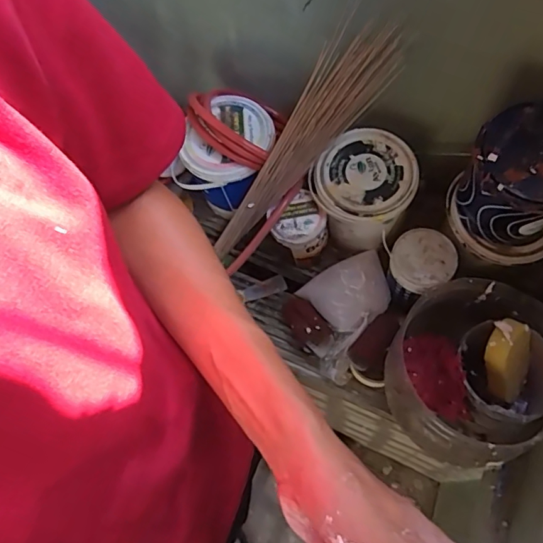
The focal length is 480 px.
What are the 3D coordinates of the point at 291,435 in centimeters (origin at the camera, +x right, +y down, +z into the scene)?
(1.3, 9.3, 29.0)

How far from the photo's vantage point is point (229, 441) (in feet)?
1.422

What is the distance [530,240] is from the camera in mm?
744

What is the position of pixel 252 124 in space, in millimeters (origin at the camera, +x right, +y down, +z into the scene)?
(-33, -275, 875)

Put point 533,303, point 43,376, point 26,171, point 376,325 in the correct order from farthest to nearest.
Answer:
1. point 376,325
2. point 533,303
3. point 43,376
4. point 26,171

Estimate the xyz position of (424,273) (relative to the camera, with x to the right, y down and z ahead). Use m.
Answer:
(0.253, 0.001, 0.784)

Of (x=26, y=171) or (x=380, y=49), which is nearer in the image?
(x=26, y=171)

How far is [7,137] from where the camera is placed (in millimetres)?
191

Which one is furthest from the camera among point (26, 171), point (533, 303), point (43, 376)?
point (533, 303)

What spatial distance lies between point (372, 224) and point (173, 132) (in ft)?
1.791

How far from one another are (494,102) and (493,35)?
0.124 metres

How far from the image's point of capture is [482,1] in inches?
23.70

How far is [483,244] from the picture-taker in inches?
29.85

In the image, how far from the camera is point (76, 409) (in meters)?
0.266

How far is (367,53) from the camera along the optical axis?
67.6 cm

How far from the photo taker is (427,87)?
2.539ft

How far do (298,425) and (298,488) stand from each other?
0.108ft

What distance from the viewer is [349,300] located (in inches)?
33.31

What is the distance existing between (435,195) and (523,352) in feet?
1.224

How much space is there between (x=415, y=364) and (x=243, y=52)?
0.637 m

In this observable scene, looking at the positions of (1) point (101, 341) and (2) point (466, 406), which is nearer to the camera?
(1) point (101, 341)

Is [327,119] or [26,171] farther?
[327,119]

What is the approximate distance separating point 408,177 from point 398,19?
254mm
